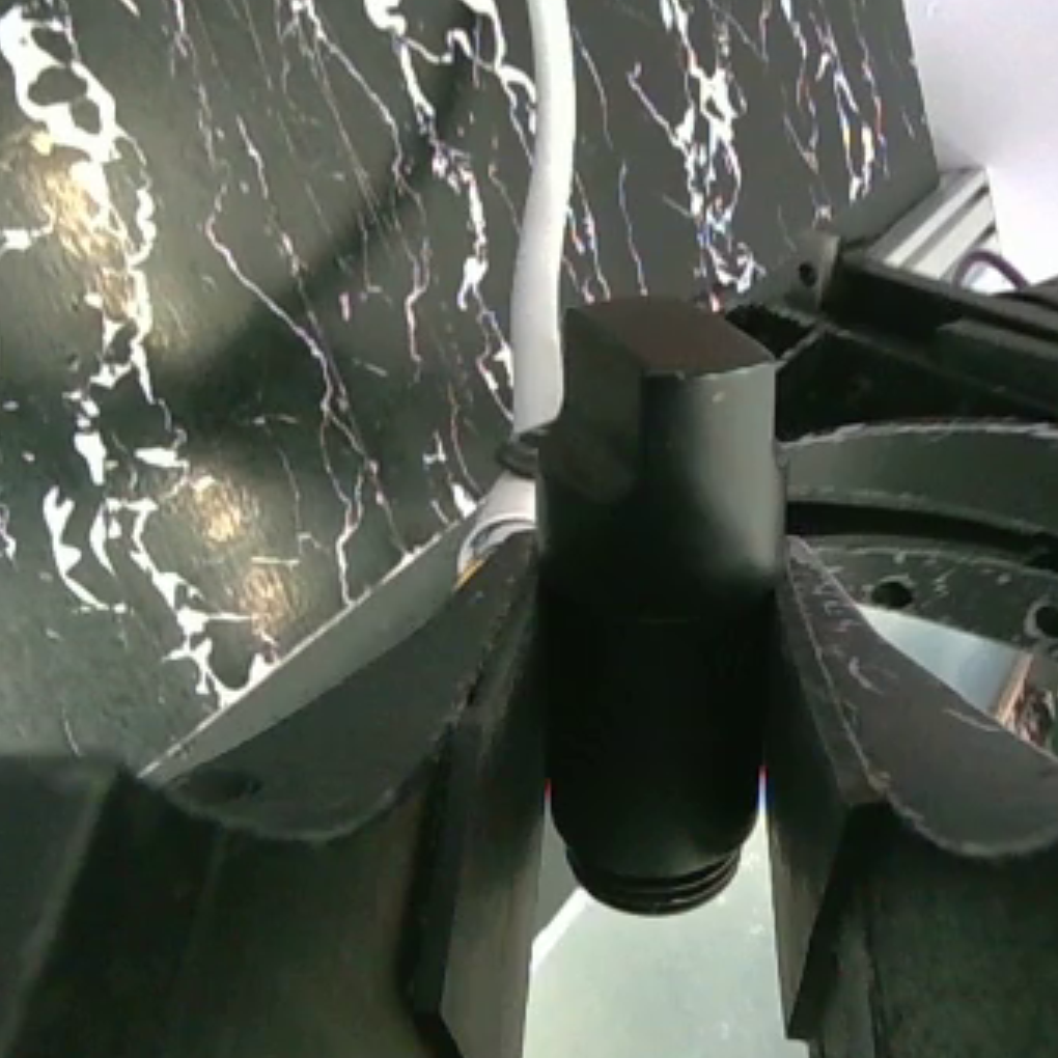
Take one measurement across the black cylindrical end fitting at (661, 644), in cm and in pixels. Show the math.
Physical size ≈ 6.3 cm
Endpoints: (661, 300), (661, 913)
Apparent size = 913 − 300 = 613 px
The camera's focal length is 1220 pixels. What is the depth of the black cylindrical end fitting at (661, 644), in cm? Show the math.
Distance = focal length × physical size / apparent size = 1220 × 6.3 / 613 = 12.5 cm
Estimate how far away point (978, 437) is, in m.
0.24
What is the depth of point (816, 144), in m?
0.68
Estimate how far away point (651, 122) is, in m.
0.55
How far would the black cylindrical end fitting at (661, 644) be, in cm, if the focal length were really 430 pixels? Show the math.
Distance = focal length × physical size / apparent size = 430 × 6.3 / 613 = 4.4 cm
